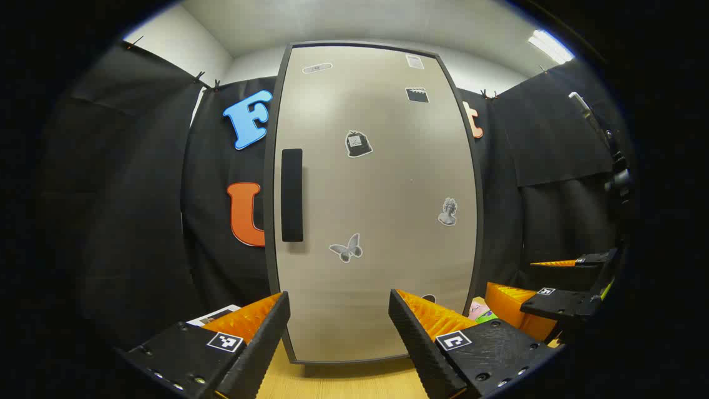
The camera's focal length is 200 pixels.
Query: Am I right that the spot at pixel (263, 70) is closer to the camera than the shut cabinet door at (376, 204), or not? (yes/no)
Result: no
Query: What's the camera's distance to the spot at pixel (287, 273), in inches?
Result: approx. 11.0 in
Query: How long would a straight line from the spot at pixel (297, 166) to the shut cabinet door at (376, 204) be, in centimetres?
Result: approx. 13.4 cm
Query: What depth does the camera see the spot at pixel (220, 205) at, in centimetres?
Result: approx. 69.7 cm
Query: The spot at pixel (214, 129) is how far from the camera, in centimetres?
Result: approx. 75.1 cm
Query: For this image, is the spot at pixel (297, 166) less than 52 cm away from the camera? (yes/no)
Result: yes
